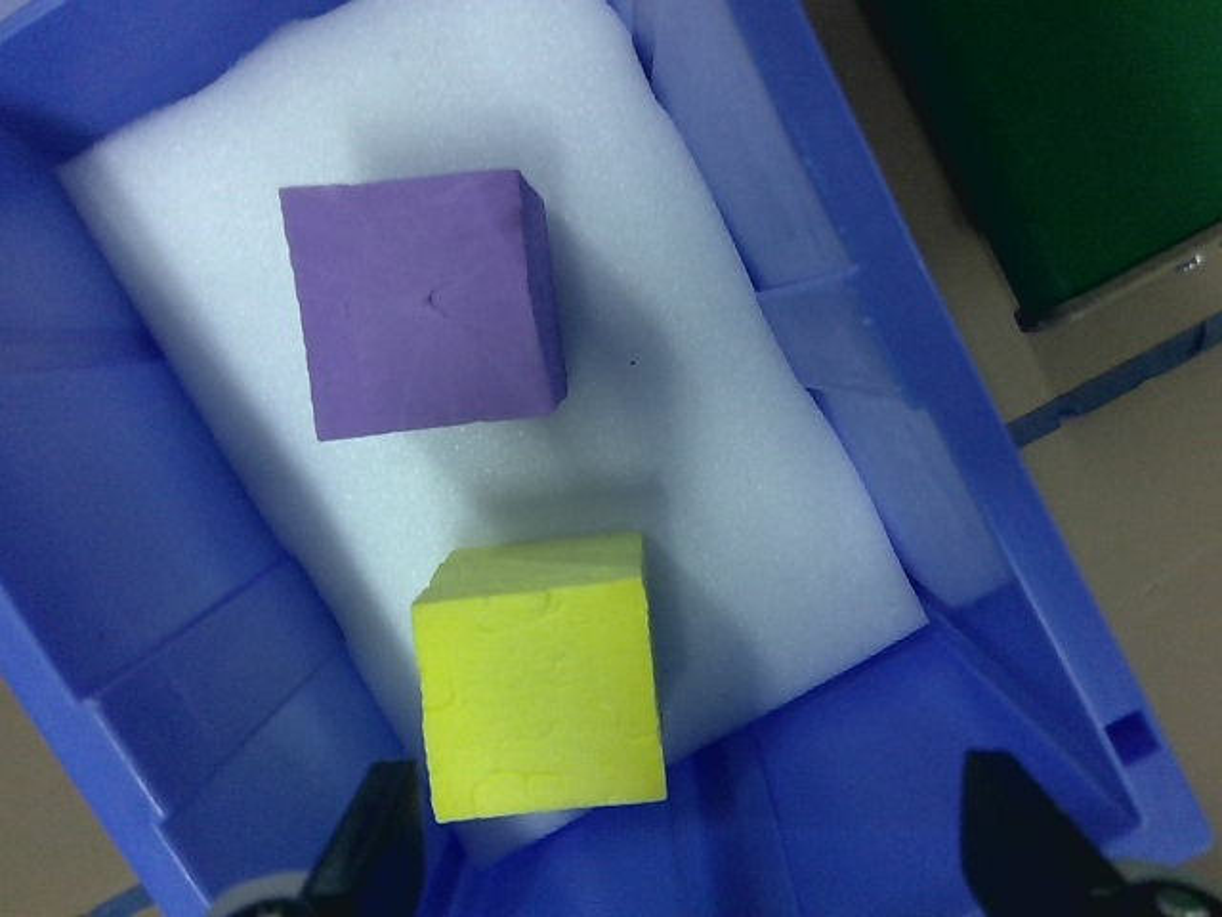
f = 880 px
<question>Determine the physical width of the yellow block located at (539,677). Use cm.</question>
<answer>6.0 cm</answer>
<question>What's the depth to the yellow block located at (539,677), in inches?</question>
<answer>8.8 in</answer>
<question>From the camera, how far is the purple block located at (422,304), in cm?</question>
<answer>20.9 cm</answer>
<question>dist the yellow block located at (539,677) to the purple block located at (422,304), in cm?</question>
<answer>9.6 cm</answer>
